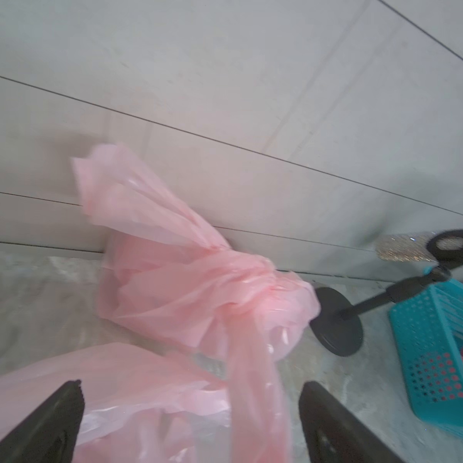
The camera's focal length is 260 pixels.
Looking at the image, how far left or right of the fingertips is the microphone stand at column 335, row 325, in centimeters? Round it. right by 24 cm
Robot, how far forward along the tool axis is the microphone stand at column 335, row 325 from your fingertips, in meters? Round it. 0.26 m
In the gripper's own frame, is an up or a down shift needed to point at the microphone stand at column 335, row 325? down
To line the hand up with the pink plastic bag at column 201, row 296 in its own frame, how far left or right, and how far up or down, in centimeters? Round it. right by 1 cm, then down by 4 cm
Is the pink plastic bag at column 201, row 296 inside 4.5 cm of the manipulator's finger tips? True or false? false
